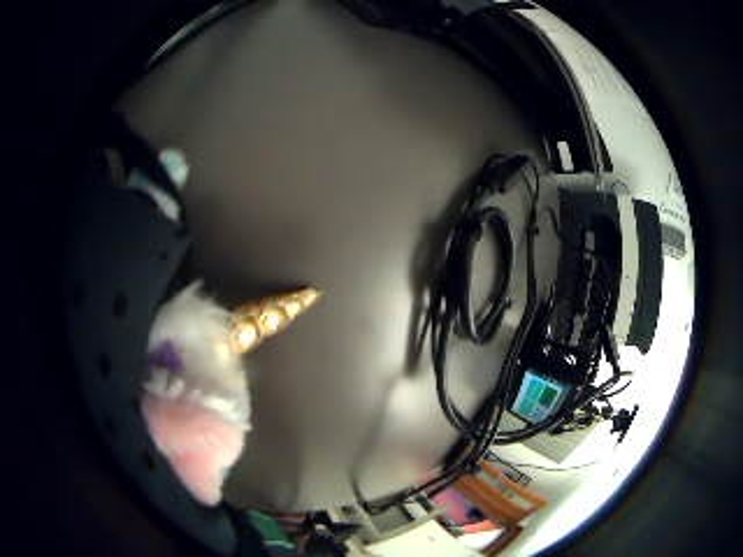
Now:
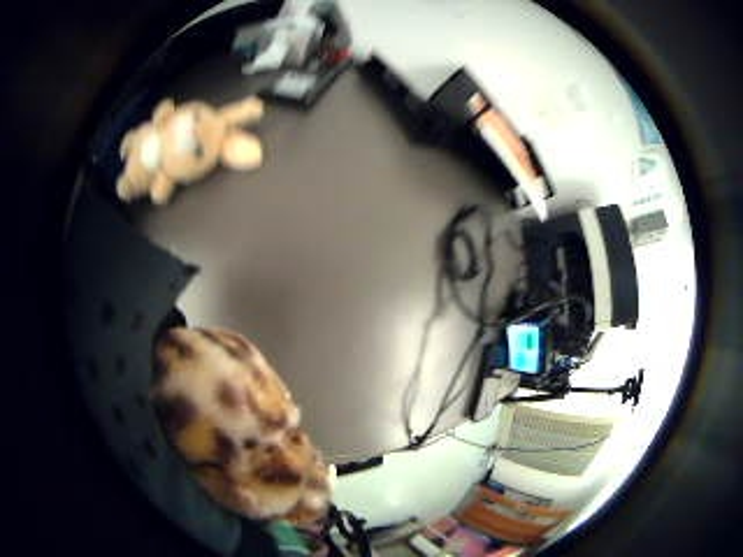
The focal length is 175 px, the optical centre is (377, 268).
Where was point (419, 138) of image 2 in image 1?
[388, 18]
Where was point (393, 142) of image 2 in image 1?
[313, 20]
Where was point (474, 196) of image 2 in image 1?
[510, 133]
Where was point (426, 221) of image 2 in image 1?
[380, 181]
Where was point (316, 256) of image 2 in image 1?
out of view
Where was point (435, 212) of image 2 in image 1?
[417, 152]
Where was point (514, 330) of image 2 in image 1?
[531, 377]
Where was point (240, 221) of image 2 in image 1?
out of view
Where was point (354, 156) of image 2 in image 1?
out of view
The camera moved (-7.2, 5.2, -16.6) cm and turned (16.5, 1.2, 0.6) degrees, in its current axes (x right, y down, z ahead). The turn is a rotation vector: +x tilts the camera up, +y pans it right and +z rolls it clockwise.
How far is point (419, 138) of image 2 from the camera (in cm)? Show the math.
Same point in image 1: (388, 18)
Lens distortion: too large to triangulate
Estimated depth ≈ 27.2 cm
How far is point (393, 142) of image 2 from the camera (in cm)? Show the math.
Same point in image 1: (313, 20)
Lens distortion: too large to triangulate
Estimated depth ≈ 24.3 cm
